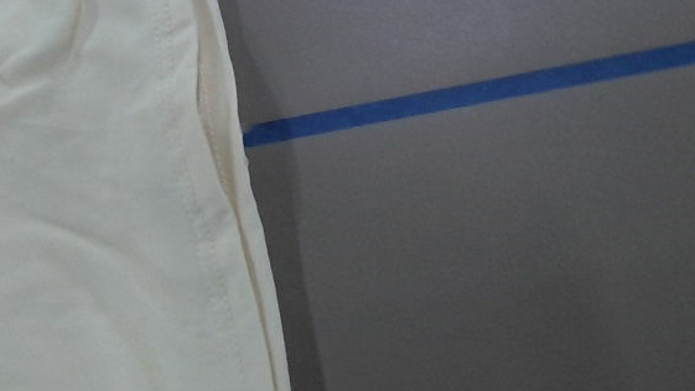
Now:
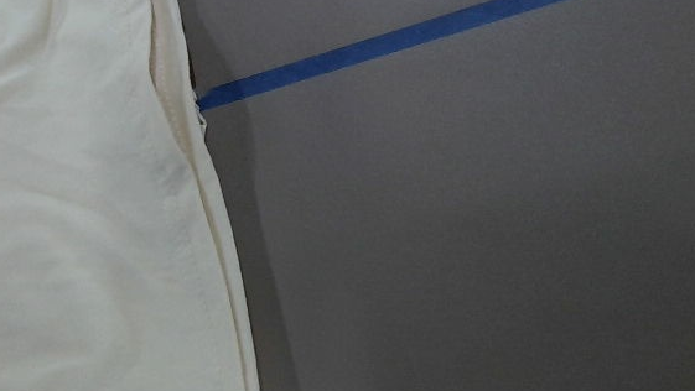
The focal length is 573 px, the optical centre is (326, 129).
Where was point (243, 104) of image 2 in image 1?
[291, 145]
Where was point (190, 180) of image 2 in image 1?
[231, 225]
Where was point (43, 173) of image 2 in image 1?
[61, 203]
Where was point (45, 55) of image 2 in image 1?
[69, 68]
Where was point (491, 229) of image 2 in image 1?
[558, 308]
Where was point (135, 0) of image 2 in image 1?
[181, 20]
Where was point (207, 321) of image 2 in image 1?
[242, 385]
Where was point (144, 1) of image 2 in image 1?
[191, 23]
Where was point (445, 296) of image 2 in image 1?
[505, 377]
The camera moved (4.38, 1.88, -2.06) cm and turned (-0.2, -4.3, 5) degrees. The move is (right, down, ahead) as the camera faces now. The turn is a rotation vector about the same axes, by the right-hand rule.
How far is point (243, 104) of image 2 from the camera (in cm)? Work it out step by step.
Match in image 1: (291, 145)
Lens distortion: small
With the camera's turn undone = (291, 145) rotated by (0.2, 4.3, -5) degrees = (335, 144)
Shift in x = 335 - 243 = 92 px
Pixels from centre = 335 - 326 = 9 px
Depth = (focal length * move right - pixels from centre * move ahead) / shift = (573 * 4.38 - 9 * (-2.06)) / 92 = (2509.74 - (-18.54)) / 92 = 2528.28 / 92 = 27.5 cm
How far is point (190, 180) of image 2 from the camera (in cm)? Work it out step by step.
Match in image 1: (231, 225)
Lens distortion: small
With the camera's turn undone = (231, 225) rotated by (0.2, 4.3, -5) degrees = (283, 228)
Shift in x = 283 - 190 = 93 px
Pixels from centre = 283 - 326 = -43 px
Depth = (focal length * move right - pixels from centre * move ahead) / shift = (573 * 4.38 - (-43) * (-2.06)) / 93 = (2509.74 - 88.58) / 93 = 2421.16 / 93 = 26.0 cm
